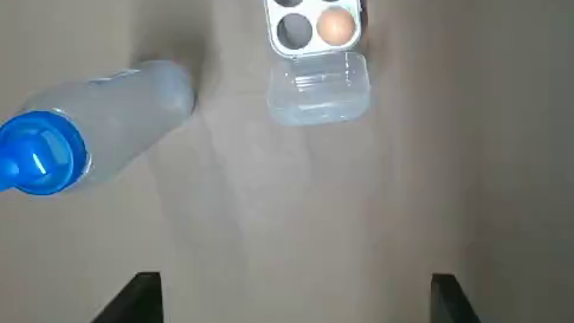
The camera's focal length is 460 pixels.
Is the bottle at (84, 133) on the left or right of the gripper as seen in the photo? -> left
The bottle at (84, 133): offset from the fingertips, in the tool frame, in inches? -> 7 left, then 1 up, then 7 forward
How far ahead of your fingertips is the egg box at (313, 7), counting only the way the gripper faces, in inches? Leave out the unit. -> 15
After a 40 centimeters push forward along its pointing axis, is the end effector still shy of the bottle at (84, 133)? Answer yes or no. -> No
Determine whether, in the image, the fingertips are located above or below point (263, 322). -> Above
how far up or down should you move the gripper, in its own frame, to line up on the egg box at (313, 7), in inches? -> 6 up
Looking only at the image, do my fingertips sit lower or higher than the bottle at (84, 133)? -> Lower
